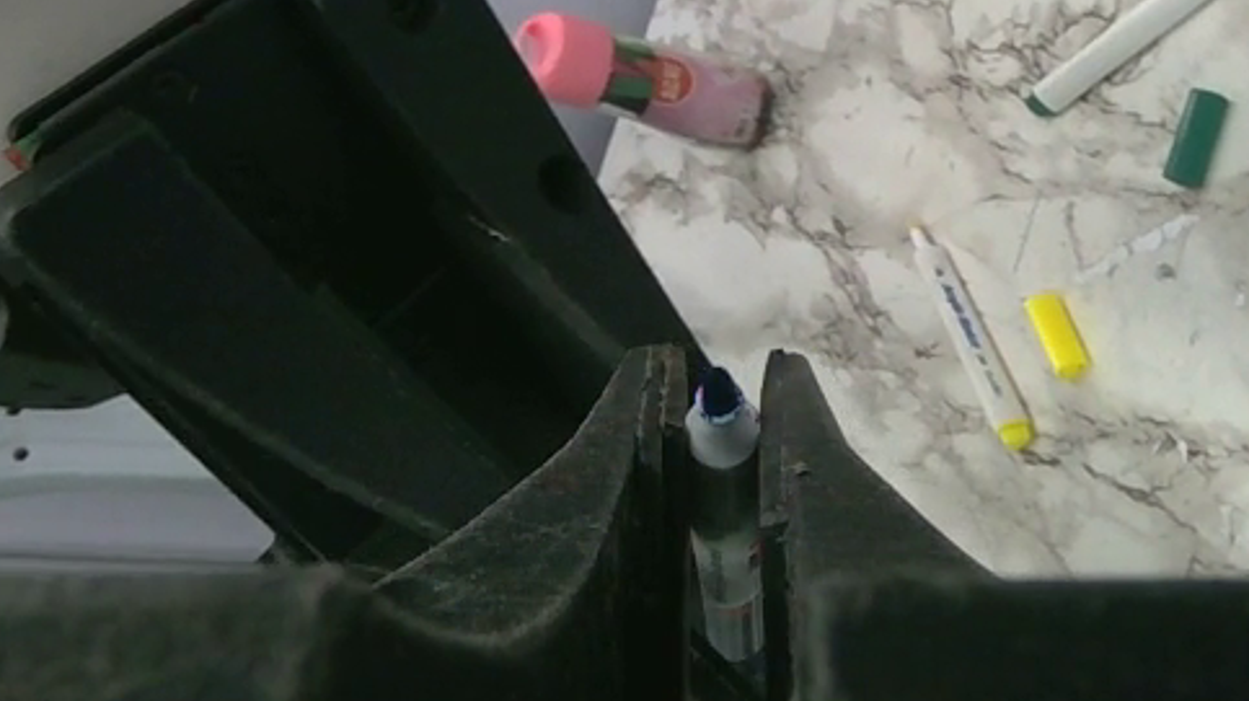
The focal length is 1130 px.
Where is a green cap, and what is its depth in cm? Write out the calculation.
Location: (1195, 138)
Endpoints: (1181, 184), (1212, 91)
Span in the image = √((1212 − 1181)² + (184 − 91)²) = 98 px
Physical span ≈ 3.1 cm
Depth = focal length × physical span / span in the image = 1130 × 3.1 / 98 = 35.7 cm
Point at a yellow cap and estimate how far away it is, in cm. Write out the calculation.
Location: (1058, 334)
Endpoints: (1039, 294), (1078, 379)
Span in the image = √((1078 − 1039)² + (379 − 294)²) = 94 px
Physical span ≈ 3.2 cm
Depth = focal length × physical span / span in the image = 1130 × 3.2 / 94 = 38.5 cm
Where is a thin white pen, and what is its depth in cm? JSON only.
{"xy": [720, 443], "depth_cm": 11.4}
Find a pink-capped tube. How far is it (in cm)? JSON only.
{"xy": [640, 81], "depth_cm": 55.0}
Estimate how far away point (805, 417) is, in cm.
11.2
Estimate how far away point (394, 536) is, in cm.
16.7
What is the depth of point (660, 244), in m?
0.668
